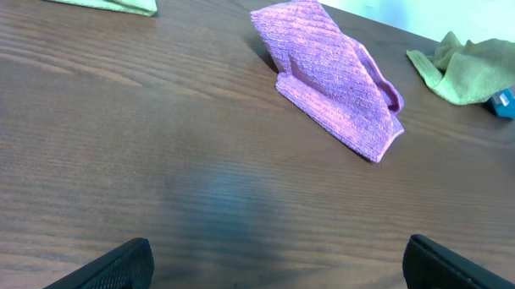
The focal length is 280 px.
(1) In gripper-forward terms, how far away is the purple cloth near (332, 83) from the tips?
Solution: Approximately 250mm
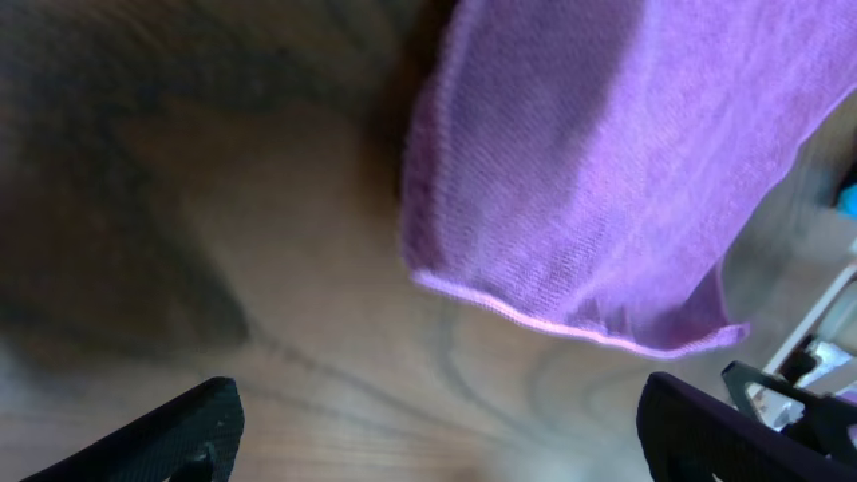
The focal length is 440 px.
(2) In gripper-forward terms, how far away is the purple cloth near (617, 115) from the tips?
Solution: Approximately 77mm
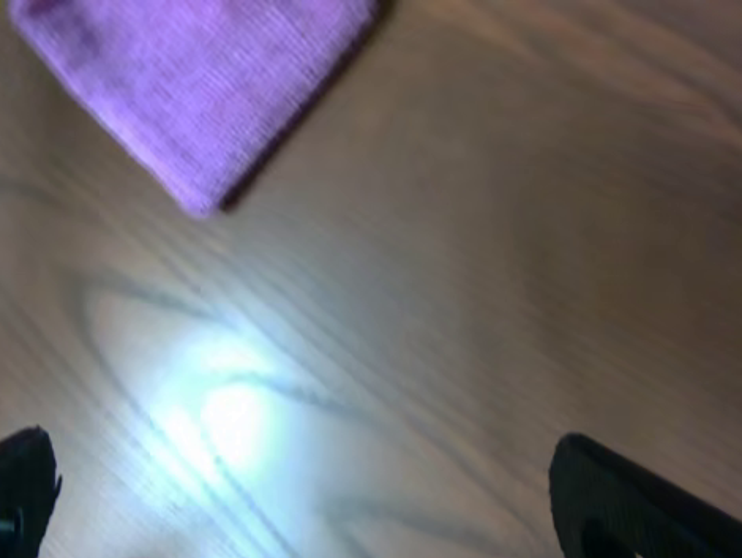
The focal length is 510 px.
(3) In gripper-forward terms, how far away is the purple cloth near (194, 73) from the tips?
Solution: Approximately 194mm
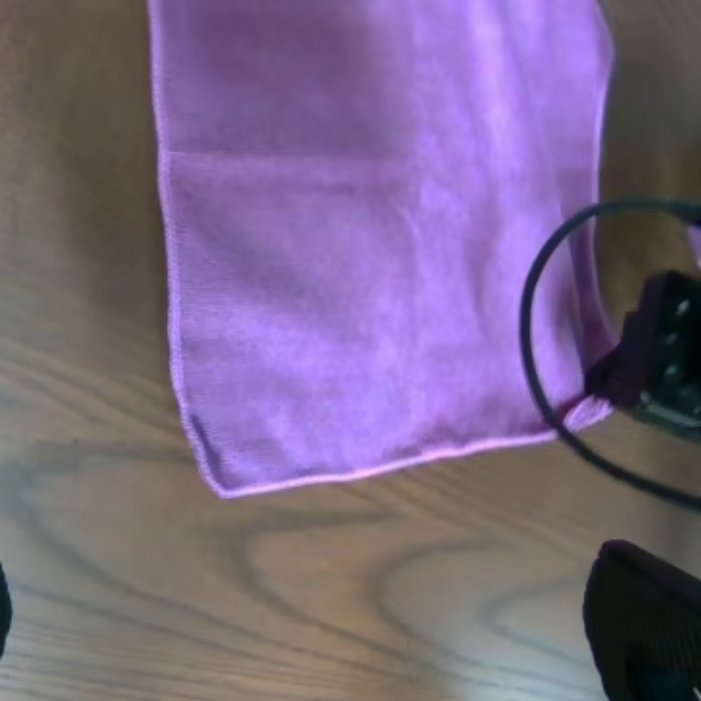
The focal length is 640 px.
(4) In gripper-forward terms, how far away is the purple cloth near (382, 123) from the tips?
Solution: Approximately 284mm
